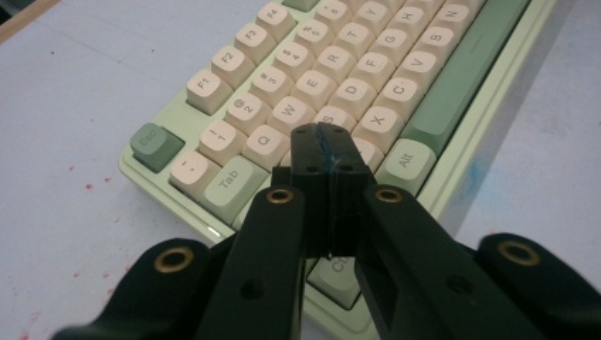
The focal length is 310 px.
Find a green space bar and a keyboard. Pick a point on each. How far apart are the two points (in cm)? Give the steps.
Green space bar: at (437, 116), depth ≈ 12.8 cm
Keyboard: at (393, 68), depth ≈ 14.8 cm
Gap in the image plane ≈ 2.9 cm
Depth gap = 14.8 − 12.8 = 2.0 cm
Straight-line distance = √(gap in the image plane² + depth gap²) = √(2.9² + 2.0²) = 3.5 cm
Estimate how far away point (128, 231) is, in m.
0.163
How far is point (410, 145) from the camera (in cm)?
12.4
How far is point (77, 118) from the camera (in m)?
0.218
